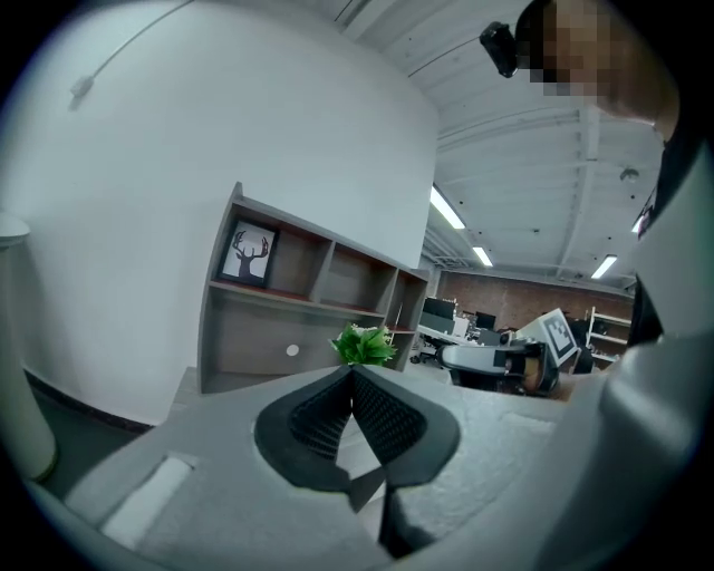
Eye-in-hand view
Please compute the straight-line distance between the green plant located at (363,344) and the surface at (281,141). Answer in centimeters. ~76.0 cm
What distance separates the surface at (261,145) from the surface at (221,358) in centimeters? ~77.0 cm
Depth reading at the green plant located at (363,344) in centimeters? ~42.3 cm
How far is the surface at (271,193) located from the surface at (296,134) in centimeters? ~28.0 cm
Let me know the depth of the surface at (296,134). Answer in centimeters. ~51.4 cm
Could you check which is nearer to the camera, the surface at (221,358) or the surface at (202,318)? the surface at (202,318)
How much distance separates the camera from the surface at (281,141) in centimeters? ~49.1 cm
